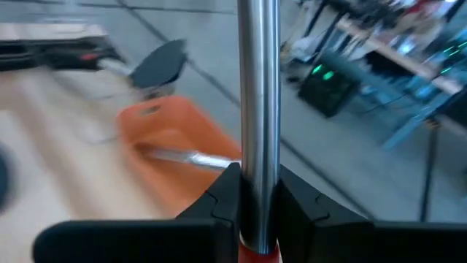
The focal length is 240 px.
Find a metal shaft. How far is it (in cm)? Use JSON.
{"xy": [258, 11], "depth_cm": 7.4}
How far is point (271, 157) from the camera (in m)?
0.083
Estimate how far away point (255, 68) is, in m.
0.078
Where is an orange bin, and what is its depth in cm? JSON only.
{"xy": [164, 123], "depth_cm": 45.3}
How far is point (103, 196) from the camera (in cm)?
34.1
